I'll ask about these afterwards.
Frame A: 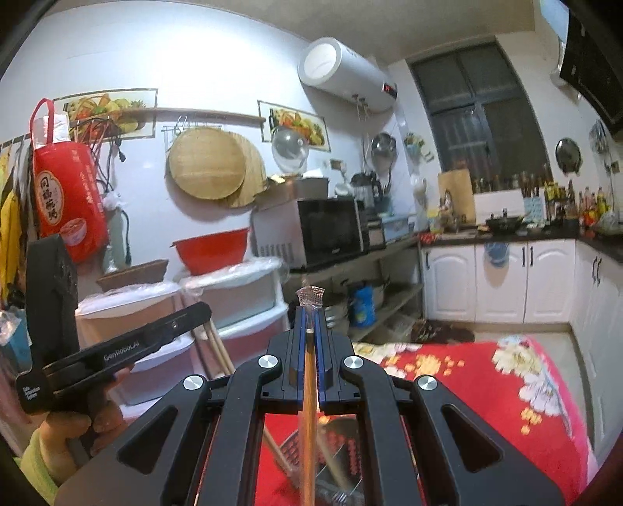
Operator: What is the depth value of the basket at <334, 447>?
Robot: approx. 0.244 meters
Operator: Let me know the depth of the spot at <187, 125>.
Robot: approx. 0.897 meters
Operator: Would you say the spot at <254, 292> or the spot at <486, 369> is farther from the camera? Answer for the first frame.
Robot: the spot at <254, 292>
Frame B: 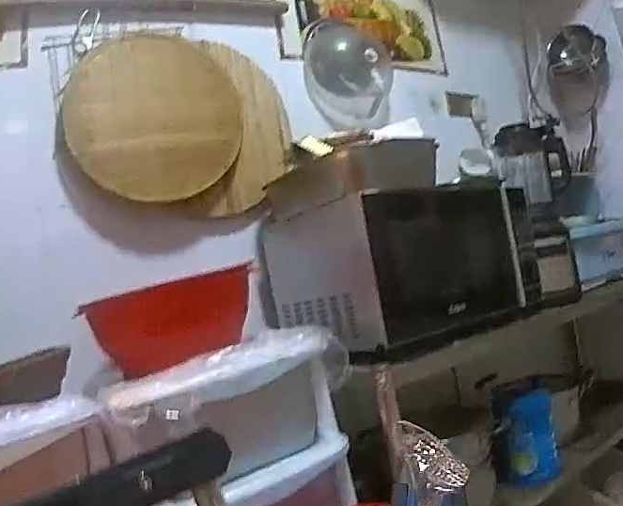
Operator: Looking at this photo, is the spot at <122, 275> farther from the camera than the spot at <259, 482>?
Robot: yes
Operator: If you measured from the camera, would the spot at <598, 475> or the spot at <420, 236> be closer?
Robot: the spot at <420, 236>
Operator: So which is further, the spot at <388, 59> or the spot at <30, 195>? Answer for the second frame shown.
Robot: the spot at <388, 59>
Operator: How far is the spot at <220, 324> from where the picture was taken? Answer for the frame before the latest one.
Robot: approx. 0.697 meters
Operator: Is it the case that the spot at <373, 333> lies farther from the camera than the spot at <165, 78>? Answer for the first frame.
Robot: yes
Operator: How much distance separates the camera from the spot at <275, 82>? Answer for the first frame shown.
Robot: approx. 1.255 meters
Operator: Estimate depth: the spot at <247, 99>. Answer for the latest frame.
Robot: approx. 1.238 meters
